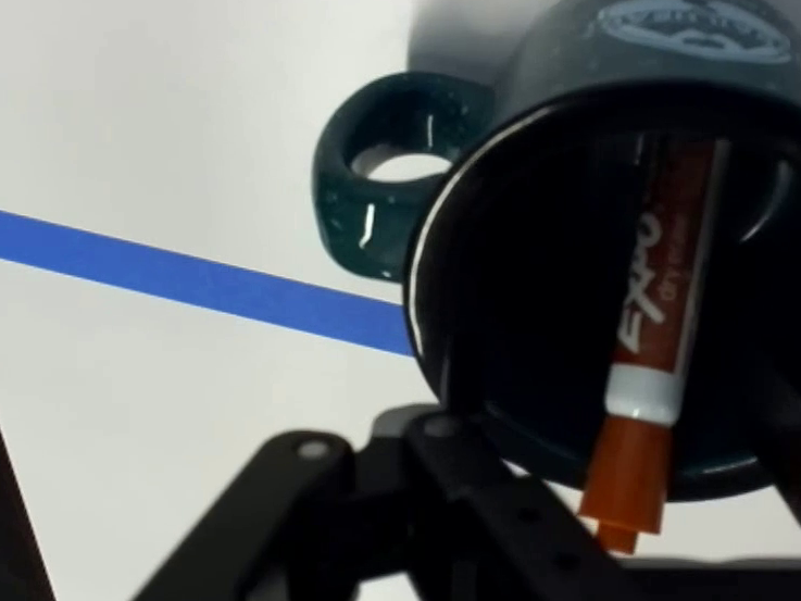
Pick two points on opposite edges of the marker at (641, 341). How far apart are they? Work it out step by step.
Physical size ≈ 1.6 cm
Opposite edges: (616, 336), (689, 351)
Size in pixels = √((689 − 616)² + (351 − 336)²) = 75 px
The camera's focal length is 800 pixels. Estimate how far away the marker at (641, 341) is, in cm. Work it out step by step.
Distance = focal length × physical size / size in pixels = 800 × 1.6 / 75 = 17.1 cm
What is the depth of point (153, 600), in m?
0.087
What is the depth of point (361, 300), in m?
0.290
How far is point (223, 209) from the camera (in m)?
0.276
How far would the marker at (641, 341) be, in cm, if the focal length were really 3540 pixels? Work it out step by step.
Distance = focal length × physical size / size in pixels = 3540 × 1.6 / 75 = 75.5 cm
